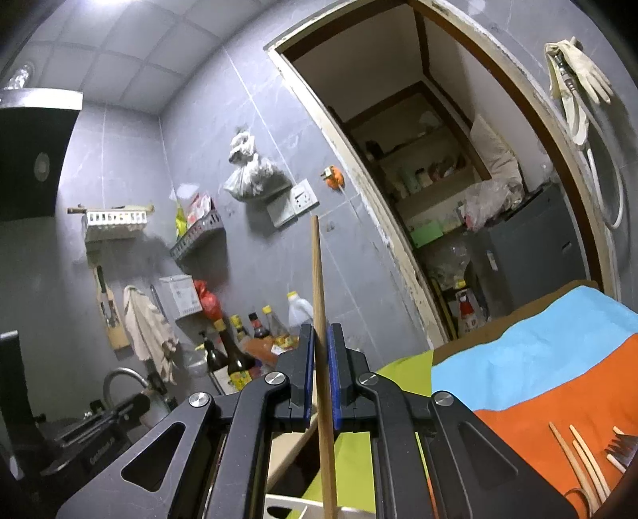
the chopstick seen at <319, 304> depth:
137 mm
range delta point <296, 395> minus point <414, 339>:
-595 mm
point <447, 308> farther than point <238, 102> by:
784 mm
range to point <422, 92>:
1508 mm
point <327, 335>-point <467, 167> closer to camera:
point <327, 335>
